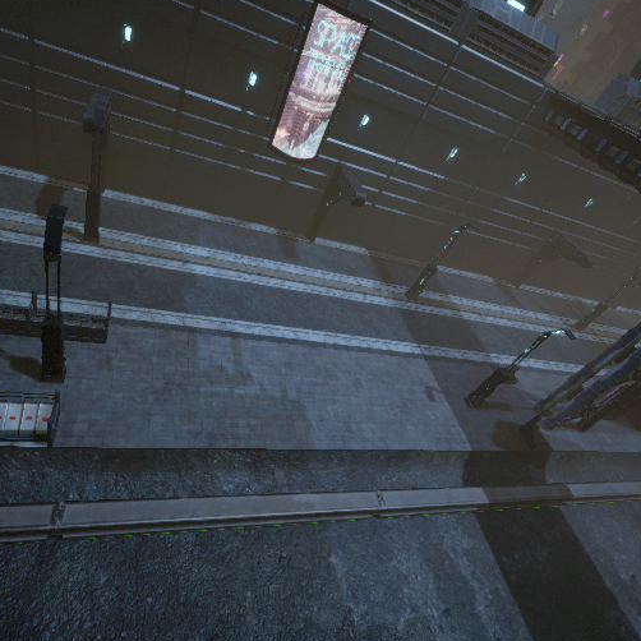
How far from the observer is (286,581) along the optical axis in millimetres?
12135

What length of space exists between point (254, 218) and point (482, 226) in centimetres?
1556

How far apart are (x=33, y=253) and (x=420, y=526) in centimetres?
1828

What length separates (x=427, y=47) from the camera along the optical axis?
19688 millimetres

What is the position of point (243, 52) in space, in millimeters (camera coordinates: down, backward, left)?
(-12017, -18078, 3525)

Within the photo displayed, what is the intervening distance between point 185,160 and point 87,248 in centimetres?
695

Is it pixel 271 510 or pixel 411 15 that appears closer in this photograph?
pixel 271 510

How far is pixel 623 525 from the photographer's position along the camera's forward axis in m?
20.0

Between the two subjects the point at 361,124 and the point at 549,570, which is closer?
the point at 549,570

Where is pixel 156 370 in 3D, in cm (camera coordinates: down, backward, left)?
(178, -1412, 584)

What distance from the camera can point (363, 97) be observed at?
67.7 feet

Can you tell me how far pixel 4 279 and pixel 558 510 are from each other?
24.7 m

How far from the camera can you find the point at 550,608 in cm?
1523

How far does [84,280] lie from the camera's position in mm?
15709

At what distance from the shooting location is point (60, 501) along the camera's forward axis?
1101cm

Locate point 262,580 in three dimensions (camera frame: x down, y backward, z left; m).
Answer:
(7.57, -11.88, 1.74)

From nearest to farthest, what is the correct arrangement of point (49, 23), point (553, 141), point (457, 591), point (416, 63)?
1. point (457, 591)
2. point (49, 23)
3. point (416, 63)
4. point (553, 141)

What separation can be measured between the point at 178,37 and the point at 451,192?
56.5ft

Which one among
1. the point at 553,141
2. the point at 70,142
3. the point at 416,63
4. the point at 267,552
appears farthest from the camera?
the point at 553,141

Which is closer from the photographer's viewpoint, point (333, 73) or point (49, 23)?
point (49, 23)

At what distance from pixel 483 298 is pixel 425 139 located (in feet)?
38.7

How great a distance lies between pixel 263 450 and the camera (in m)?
13.8

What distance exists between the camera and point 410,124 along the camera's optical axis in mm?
22400
